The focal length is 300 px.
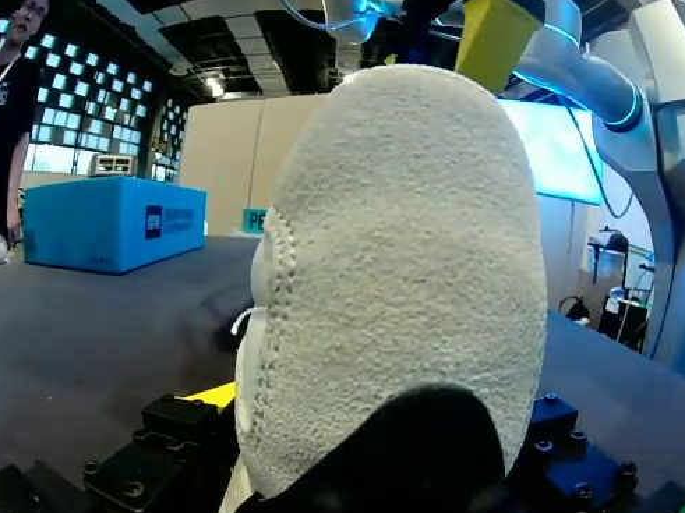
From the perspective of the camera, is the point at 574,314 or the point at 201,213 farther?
the point at 574,314

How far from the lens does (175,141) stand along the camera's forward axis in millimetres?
5385

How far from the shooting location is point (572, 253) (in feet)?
7.24

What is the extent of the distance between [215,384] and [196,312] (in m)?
0.12

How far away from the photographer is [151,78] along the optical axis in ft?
14.96

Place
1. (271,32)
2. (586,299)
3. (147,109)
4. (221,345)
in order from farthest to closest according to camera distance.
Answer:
1. (147,109)
2. (271,32)
3. (586,299)
4. (221,345)

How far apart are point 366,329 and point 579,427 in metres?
0.17

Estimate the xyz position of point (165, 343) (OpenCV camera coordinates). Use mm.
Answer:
(-132, 62, 182)

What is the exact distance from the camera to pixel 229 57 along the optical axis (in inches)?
184.13

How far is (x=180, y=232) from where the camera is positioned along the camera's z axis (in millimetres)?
549

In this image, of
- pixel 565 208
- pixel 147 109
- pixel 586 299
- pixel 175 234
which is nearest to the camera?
pixel 175 234

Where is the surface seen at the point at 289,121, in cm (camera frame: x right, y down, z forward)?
(-45.8, -113.7, 228.5)

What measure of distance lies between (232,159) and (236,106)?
0.51 metres

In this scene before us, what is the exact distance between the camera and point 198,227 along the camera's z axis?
25.49 inches

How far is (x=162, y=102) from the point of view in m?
4.97

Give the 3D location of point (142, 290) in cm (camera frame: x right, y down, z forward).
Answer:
(-23.8, 3.7, 29.2)

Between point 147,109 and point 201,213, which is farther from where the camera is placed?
point 147,109

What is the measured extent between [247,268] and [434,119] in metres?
0.47

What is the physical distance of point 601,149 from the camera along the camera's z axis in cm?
42.9

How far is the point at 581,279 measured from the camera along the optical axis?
2211mm

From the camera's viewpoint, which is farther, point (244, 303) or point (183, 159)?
point (183, 159)

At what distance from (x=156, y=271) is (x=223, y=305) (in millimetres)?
193

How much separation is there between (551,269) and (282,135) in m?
2.64
